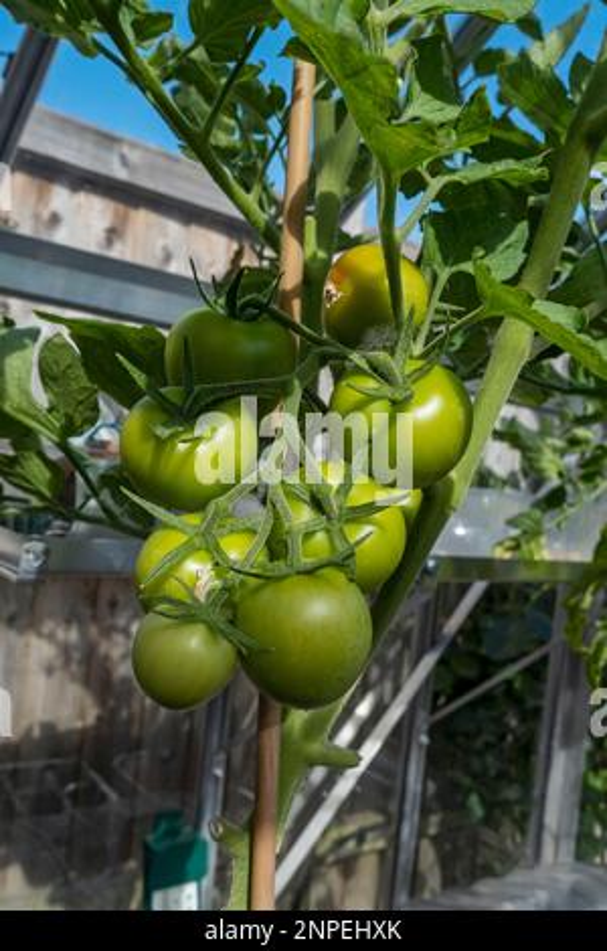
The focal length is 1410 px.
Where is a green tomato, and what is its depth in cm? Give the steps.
Pixel: (427, 417)
Edge pixels: (336, 385), (468, 440)
Apparent size = √((468 − 336)² + (440 − 385)²) = 143 px
True size ≈ 6.7 cm
Distance = focal length × true size / apparent size = 1410 × 6.7 / 143 = 66.1 cm
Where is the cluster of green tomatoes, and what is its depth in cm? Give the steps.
Pixel: (296, 525)
Edge pixels: (207, 699), (361, 245)
Apparent size = √((361 − 207)² + (699 − 245)²) = 479 px
True size ≈ 22.3 cm
Distance = focal length × true size / apparent size = 1410 × 22.3 / 479 = 65.6 cm
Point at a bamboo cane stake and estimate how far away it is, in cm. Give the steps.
Pixel: (292, 304)
Edge pixels: (262, 905), (298, 61)
Apparent size = √((298 − 262)² + (905 − 61)²) = 845 px
True size ≈ 40.7 cm
Distance = focal length × true size / apparent size = 1410 × 40.7 / 845 = 67.9 cm
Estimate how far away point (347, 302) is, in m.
0.707
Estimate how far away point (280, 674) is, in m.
0.638
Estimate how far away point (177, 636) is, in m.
0.643
